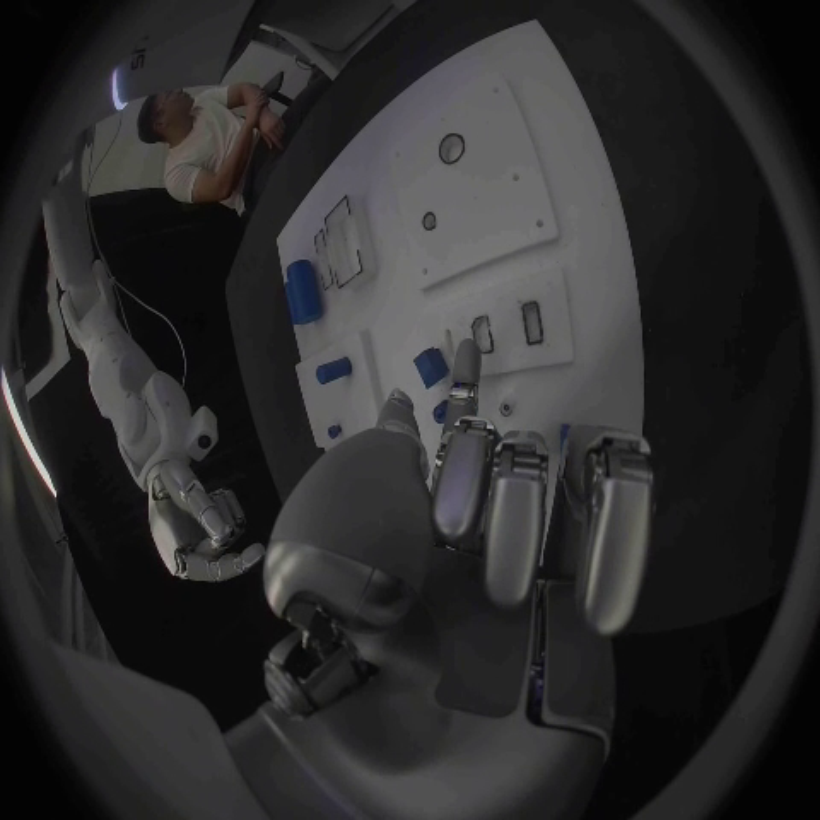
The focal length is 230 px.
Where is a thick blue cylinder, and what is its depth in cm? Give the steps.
Position in the image: (303, 294)
Endpoints: (295, 261), (310, 321)
Size in the image = √((310 − 295)² + (321 − 261)²) = 62 px
Actual size ≈ 6.0 cm
Depth = focal length × actual size ÷ size in the image = 230 × 6.0 ÷ 62 = 22.3 cm
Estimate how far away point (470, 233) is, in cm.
14.5
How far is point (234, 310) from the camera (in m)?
0.44
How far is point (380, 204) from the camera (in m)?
0.18
